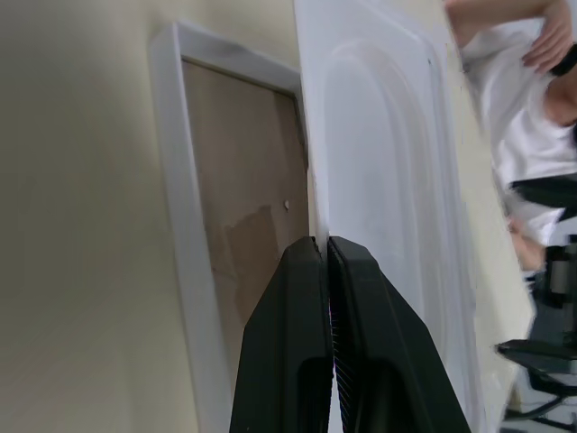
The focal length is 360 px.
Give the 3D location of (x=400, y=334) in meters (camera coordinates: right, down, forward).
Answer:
(0.019, 0.020, 0.063)

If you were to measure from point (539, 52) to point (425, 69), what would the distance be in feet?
2.87

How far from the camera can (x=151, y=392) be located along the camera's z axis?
0.360 ft

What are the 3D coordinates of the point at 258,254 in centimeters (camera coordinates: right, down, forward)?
(-1.4, 1.5, 15.1)

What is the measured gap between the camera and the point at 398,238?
0.555 ft

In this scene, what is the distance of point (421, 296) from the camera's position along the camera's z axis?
0.591 ft

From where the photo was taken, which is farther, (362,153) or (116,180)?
(362,153)

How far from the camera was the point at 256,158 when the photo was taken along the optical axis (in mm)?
162

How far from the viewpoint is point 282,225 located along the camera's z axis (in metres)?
0.17

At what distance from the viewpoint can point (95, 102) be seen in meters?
0.12

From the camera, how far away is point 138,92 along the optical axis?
0.414 feet

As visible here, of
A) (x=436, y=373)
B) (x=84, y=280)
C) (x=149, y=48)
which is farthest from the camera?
(x=149, y=48)

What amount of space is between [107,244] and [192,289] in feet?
0.10

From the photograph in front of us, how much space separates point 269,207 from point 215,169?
3.1cm

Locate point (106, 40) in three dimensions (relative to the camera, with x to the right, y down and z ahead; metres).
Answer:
(-0.065, -0.063, 0.122)

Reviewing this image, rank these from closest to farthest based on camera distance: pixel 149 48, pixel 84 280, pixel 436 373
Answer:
pixel 436 373 → pixel 84 280 → pixel 149 48

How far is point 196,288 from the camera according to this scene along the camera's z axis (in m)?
0.12

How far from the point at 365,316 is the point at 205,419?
0.09 m

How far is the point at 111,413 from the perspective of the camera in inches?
3.99

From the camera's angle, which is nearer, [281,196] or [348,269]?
[348,269]

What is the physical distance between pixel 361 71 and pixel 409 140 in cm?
4.5

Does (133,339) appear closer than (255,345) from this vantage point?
No

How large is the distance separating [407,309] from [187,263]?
0.08 m
